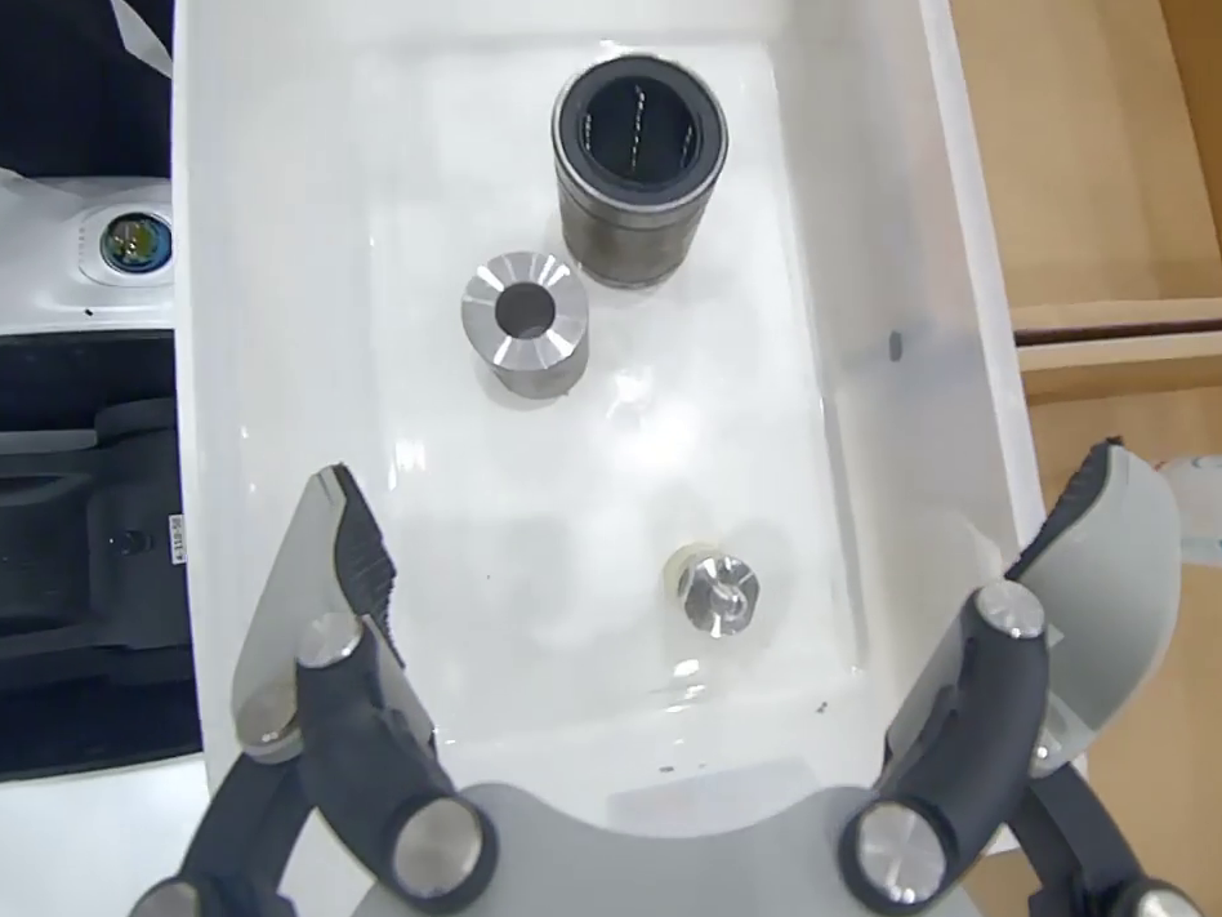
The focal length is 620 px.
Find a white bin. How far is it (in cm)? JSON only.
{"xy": [812, 401], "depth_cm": 24.9}
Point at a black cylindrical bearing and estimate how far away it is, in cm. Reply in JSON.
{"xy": [641, 137], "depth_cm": 20.2}
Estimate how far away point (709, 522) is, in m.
0.238
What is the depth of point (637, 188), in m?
0.177
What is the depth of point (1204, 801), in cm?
25.3
